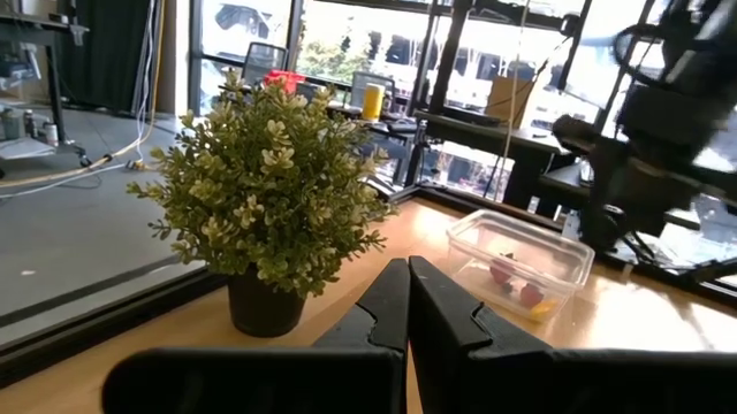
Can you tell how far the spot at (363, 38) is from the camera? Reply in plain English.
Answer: Along the camera's viewing axis, the spot at (363, 38) is 3383 millimetres out.
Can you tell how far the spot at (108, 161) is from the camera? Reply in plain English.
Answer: Along the camera's viewing axis, the spot at (108, 161) is 3246 millimetres out.
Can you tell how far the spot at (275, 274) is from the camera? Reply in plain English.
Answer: Along the camera's viewing axis, the spot at (275, 274) is 227 millimetres out.
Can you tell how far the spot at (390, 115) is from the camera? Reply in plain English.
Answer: Along the camera's viewing axis, the spot at (390, 115) is 2579 millimetres out.
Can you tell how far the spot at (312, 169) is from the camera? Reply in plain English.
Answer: Along the camera's viewing axis, the spot at (312, 169) is 272 millimetres out.
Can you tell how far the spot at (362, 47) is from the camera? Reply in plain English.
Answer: Along the camera's viewing axis, the spot at (362, 47) is 3406 millimetres out.
